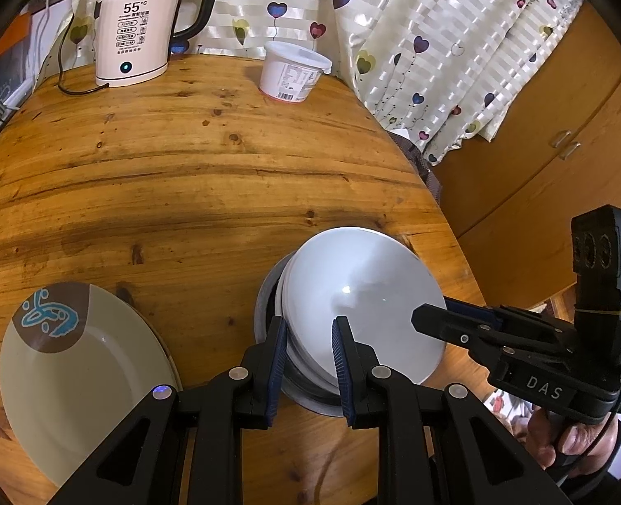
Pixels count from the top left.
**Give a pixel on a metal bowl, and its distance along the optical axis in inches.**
(264, 309), 6.1 inches

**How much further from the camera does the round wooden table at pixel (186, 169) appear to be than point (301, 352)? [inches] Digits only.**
4.4

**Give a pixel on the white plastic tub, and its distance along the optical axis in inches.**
(293, 74), 12.8 inches

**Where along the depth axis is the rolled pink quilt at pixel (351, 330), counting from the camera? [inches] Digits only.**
Not in this picture

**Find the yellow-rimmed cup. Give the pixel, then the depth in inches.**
Not in frame

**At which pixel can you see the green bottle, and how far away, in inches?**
Not in this picture

